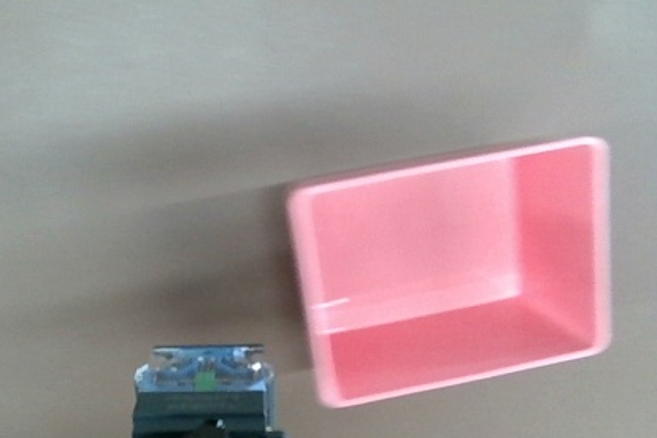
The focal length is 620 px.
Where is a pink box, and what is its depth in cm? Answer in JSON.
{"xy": [451, 270], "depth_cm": 36.6}
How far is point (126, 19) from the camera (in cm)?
31.6
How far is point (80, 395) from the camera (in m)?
0.362
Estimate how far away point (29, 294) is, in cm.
34.5
